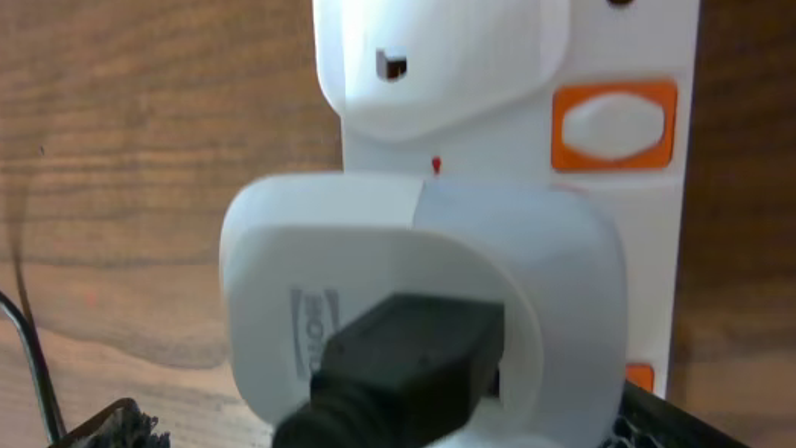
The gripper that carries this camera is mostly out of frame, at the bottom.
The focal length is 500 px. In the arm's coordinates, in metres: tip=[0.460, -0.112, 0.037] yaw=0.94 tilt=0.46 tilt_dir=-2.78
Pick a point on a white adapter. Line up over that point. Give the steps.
White adapter: at (445, 259)
Spot straight below the gripper: (408, 338)
Gap right in the picture ~ 0.020 m
Gap up in the picture ~ 0.037 m
Picture right, in the arm's axes = (cos(yaw), sin(yaw)) = (cos(0.94), sin(0.94)) = (0.590, 0.808)
Picture up, in the arm's axes = (-sin(yaw), cos(yaw)) = (-0.808, 0.590)
Move = gap right * picture right + gap up * picture up = 0.020 * (0.590, 0.808) + 0.037 * (-0.808, 0.590) = (-0.018, 0.038) m
Goal = tip + move = (0.460, -0.112) + (-0.018, 0.038) = (0.442, -0.074) m
Distance to move = sqrt((-0.018)**2 + 0.038**2) = 0.042 m
Lined up already (within 0.02 m)? 0.042 >= 0.02, so no
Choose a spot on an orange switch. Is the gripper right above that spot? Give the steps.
Orange switch: at (615, 125)
Spot straight below the gripper: (408, 338)
Gap right in the picture ~ 0.043 m
Gap up in the picture ~ 0.056 m
Picture right, in the arm's axes = (cos(yaw), sin(yaw)) = (cos(0.94), sin(0.94)) = (0.590, 0.808)
Picture up, in the arm's axes = (-sin(yaw), cos(yaw)) = (-0.808, 0.590)
Move = gap right * picture right + gap up * picture up = 0.043 * (0.590, 0.808) + 0.056 * (-0.808, 0.590) = (-0.020, 0.068) m
Goal = tip + move = (0.460, -0.112) + (-0.020, 0.068) = (0.440, -0.044) m
Distance to move = sqrt((-0.020)**2 + 0.068**2) = 0.071 m
Lined up (within 0.02 m)? 0.071 >= 0.02, so no
